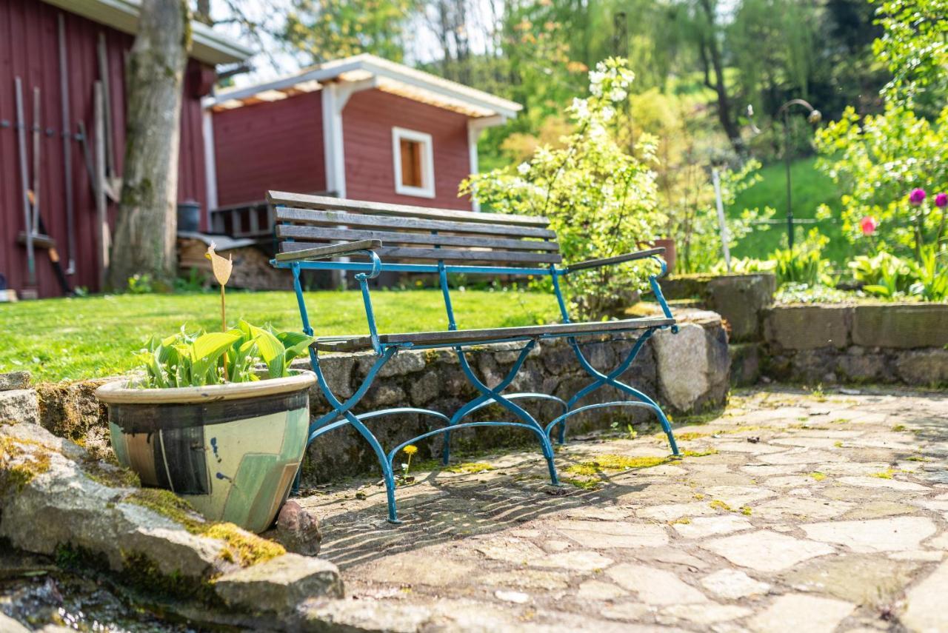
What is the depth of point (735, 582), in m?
1.983
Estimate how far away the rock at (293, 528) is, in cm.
227.7
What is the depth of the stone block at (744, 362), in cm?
585.9
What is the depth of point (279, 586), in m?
1.806
